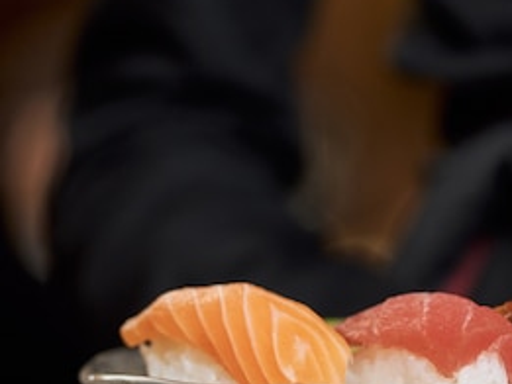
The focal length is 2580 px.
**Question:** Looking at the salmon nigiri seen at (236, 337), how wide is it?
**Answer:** 0.028 m

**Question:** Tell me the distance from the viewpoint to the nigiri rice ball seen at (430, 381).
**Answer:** 0.710 m

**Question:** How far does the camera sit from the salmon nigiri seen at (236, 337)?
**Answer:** 0.726 m

